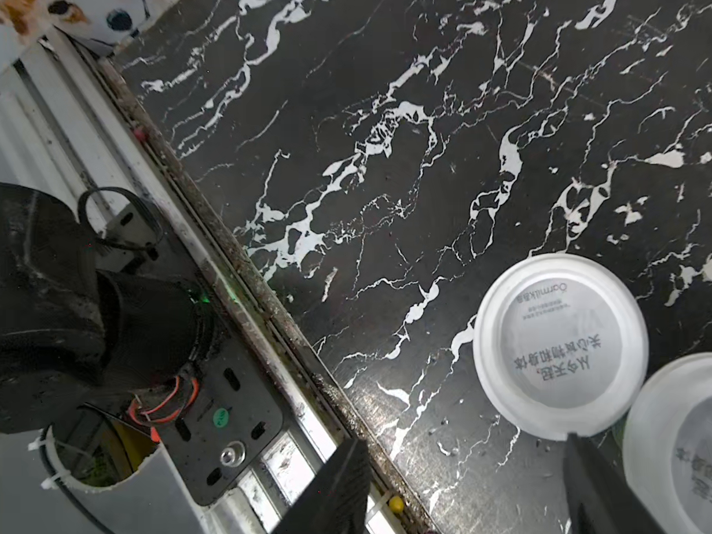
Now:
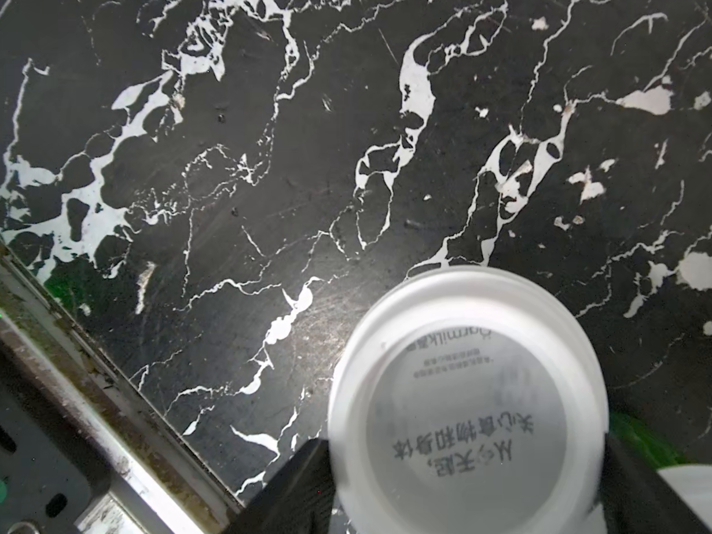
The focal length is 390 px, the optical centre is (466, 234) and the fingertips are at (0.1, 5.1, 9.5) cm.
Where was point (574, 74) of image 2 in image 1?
[614, 145]
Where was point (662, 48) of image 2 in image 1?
[673, 127]
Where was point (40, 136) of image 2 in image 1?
[278, 192]
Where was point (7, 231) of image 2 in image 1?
[250, 248]
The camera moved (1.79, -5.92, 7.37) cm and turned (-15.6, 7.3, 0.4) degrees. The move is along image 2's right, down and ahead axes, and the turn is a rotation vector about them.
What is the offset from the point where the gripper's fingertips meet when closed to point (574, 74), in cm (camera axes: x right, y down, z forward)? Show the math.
Match in image 1: (614, 145)
Lens distortion: small
Without the rotation = (614, 145) rotated by (15.6, -7.3, -0.4) degrees = (571, 28)
Parallax in y = 28 − 74 = -46 px
Pixels from centre = 28 − 234 = -206 px
Depth = (focal length × move down − pixels from centre × move ahead) / parallax = (390 × (-5.92) − (-206) × 7.37) / (-46) = (-2308.8 − (-1518.22)) / (-46) = -790.58 / (-46) = 17.2 cm
Right of the camera ≈ 4.8 cm
Down from the camera ≈ -6.6 cm
From the fingertips = (right, down, depth) − fingertips = (4.8, -6.6, 17.2) − (0.1, 5.1, 9.5) = (4.7, -11.7, 7.7) cm
Would closing now pinch that exact spot? no
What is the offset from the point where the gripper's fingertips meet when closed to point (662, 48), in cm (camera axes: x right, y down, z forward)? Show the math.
Match in image 1: (673, 127)
Lens distortion: small
Without the rotation = (673, 127) rotated by (15.6, -7.3, -0.4) degrees = (632, 10)
Parallax in y = 10 − 48 = -38 px
Pixels from centre = 10 − 234 = -224 px
Depth = (focal length × move down − pixels from centre × move ahead) / parallax = (390 × (-5.92) − (-224) × 7.37) / (-38) = (-2308.8 − (-1650.88)) / (-38) = -657.92 / (-38) = 17.3 cm
Right of the camera ≈ 8.7 cm
Down from the camera ≈ -7.8 cm
From the fingertips = (right, down, depth) − fingertips = (8.7, -7.8, 17.3) − (0.1, 5.1, 9.5) = (8.6, -12.9, 7.8) cm
Would closing now pinch that exact spot? no
